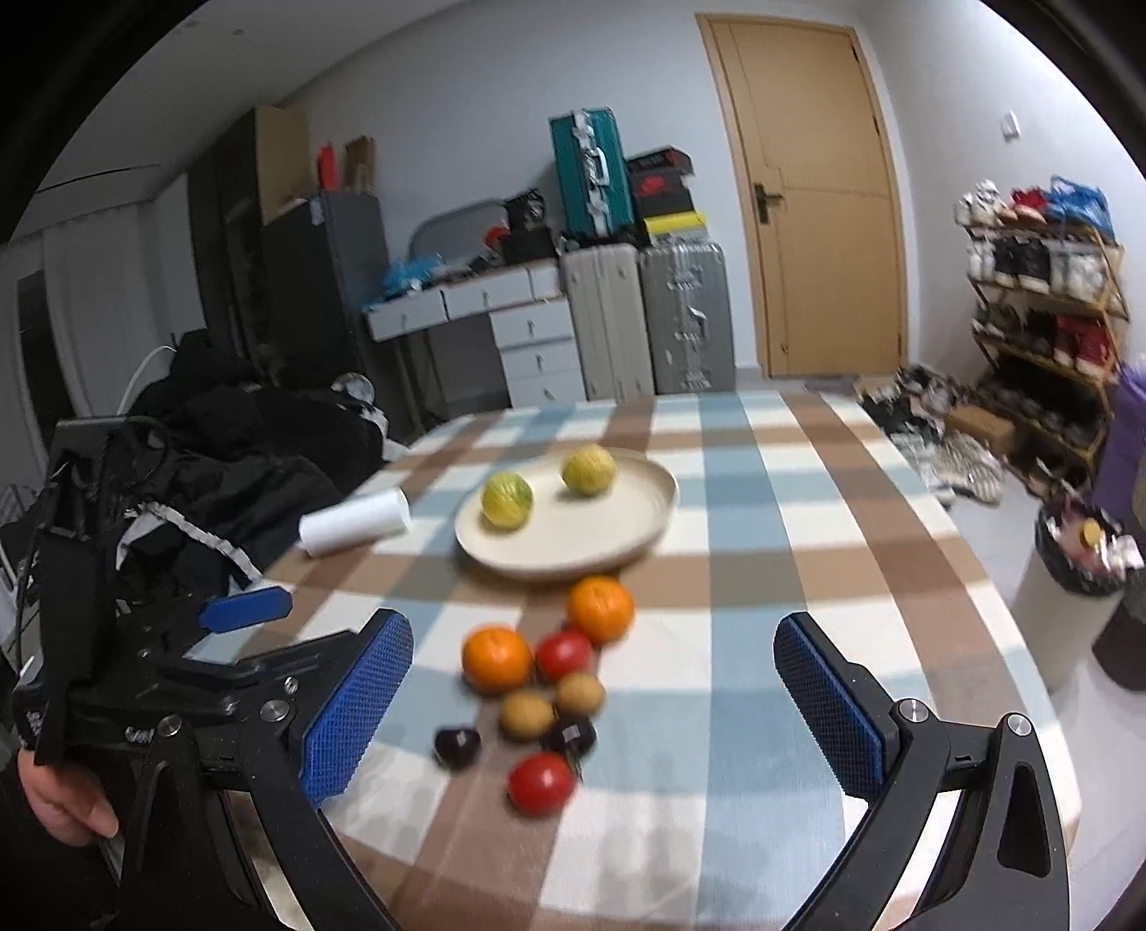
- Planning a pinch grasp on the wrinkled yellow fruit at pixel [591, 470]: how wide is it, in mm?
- Around 50 millimeters
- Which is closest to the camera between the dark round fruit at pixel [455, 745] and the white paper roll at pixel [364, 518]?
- The dark round fruit
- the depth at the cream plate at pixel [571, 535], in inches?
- Around 14.9 inches
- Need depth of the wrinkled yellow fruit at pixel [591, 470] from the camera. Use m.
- Around 0.407 meters
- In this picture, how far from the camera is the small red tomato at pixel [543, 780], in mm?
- Around 163 millimeters
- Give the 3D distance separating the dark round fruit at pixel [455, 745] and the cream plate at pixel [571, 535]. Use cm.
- Around 21.6 centimeters
